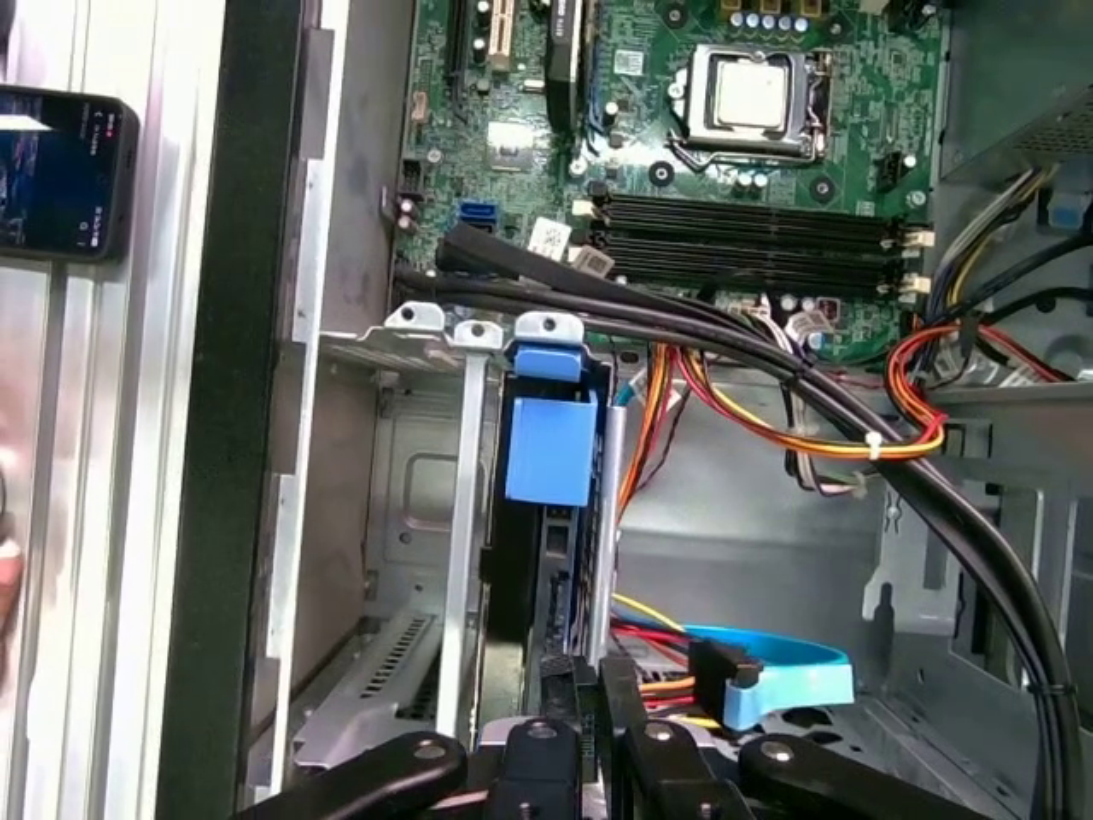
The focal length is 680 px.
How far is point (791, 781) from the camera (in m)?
0.09
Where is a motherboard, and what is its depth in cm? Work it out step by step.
Pixel: (730, 149)
Edges: (406, 142), (930, 185)
Span in pixels = sqrt((930 - 406)^2 + (185 - 142)^2) = 526 px
True span ≈ 24.4 cm
Depth = focal length * true span / span in pixels = 680 * 24.4 / 526 = 31.5 cm
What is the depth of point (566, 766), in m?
0.10
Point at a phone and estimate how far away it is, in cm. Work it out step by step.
Pixel: (65, 144)
Edges: (58, 260), (71, 93)
Span in pixels = sqrt((71 - 58)^2 + (260 - 93)^2) = 168 px
True span ≈ 7.9 cm
Depth = focal length * true span / span in pixels = 680 * 7.9 / 168 = 32.0 cm
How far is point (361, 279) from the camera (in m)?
0.27
